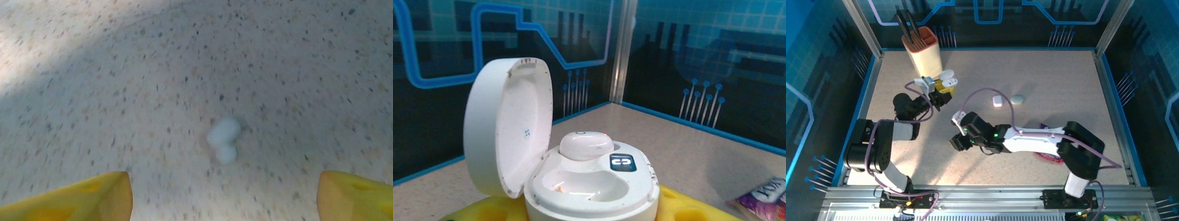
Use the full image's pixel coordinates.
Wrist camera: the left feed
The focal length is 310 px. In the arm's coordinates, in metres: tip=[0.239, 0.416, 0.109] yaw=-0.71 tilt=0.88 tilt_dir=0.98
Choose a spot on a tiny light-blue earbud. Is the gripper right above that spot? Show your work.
Tiny light-blue earbud: pixel (222, 140)
Spot straight below the gripper: (247, 197)
Gap right in the picture ≈ -0.013 m
Gap up in the picture ≈ 0.031 m
Picture right, in the arm's axes = (cos(yaw), sin(yaw)) = (cos(-0.71), sin(-0.71)) = (0.758, -0.652)
Picture up, in the arm's axes = (-sin(yaw), cos(yaw)) = (0.652, 0.758)
Move = gap right * picture right + gap up * picture up = -0.013 * (0.758, -0.652) + 0.031 * (0.652, 0.758) = (0.010, 0.032) m
Target = tip + move = (0.239, 0.416) + (0.010, 0.032) = (0.249, 0.448) m
Distance to move = sqrt(0.010^2 + 0.032^2) = 0.034 m
Lined up (within 0.02 m)? 0.034 >= 0.02, so no
